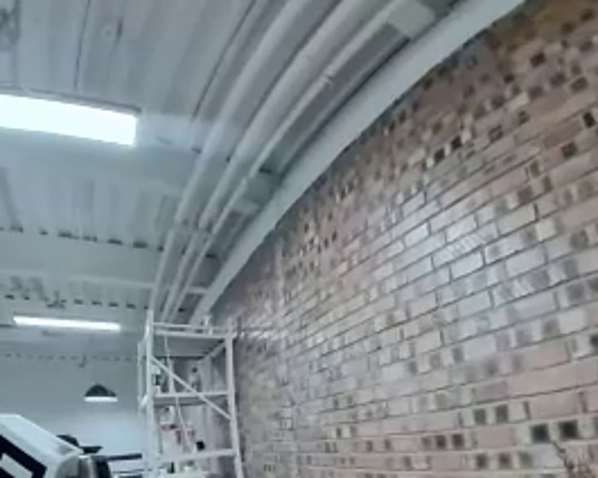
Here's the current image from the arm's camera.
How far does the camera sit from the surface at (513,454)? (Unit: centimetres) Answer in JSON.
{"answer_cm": 57.9}
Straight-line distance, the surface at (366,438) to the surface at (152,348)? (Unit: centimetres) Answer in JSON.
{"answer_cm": 182.2}
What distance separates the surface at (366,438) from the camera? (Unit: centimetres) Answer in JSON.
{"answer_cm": 109.6}
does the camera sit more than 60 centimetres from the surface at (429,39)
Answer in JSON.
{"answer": true}
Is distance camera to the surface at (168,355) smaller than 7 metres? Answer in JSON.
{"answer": true}
